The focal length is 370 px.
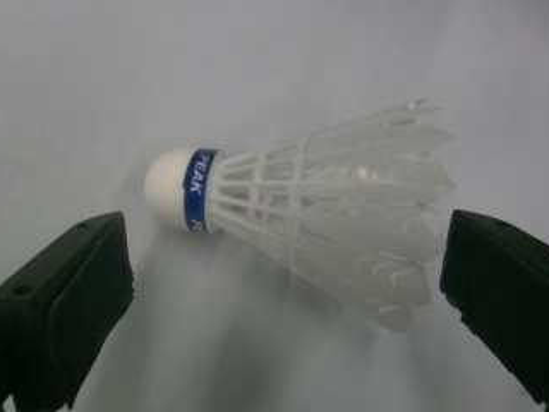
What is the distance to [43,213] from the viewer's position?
116 mm

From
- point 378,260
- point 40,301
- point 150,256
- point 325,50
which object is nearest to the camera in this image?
point 40,301

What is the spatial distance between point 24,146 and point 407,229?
0.12 meters

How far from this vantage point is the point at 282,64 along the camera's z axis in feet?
0.50

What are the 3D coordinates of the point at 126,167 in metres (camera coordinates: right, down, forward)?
(-0.052, -0.013, 0.127)

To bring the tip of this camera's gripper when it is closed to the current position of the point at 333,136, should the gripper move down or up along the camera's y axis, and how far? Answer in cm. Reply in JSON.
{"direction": "up", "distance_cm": 2.6}

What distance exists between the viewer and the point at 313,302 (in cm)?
12.7

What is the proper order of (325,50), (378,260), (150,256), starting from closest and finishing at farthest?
(378,260), (150,256), (325,50)

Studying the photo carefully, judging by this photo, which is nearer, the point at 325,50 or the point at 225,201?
the point at 225,201

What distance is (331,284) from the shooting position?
3.77 inches

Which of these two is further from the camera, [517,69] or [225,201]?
[517,69]

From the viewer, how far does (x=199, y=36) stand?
149mm

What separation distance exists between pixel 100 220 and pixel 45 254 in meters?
0.02

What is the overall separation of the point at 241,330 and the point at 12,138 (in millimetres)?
101

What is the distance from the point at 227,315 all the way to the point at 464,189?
105mm

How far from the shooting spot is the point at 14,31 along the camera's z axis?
13.2cm

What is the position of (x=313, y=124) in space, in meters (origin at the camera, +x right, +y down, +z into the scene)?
(0.015, -0.032, 0.148)

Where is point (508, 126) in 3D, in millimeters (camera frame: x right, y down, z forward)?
(102, -35, 168)

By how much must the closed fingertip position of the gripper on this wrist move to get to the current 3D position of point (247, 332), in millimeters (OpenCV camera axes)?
(-10, 33, 6)

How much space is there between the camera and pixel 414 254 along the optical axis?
81 mm

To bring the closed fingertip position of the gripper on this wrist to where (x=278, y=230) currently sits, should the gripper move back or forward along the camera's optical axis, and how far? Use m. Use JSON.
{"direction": "back", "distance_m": 0.018}

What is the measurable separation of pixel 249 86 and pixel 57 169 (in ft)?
0.25

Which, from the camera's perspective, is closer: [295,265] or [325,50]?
[295,265]

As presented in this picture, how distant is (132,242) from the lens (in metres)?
0.12

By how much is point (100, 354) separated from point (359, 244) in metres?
0.08

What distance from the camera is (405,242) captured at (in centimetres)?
8.1

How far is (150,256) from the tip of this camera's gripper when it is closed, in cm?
4.4
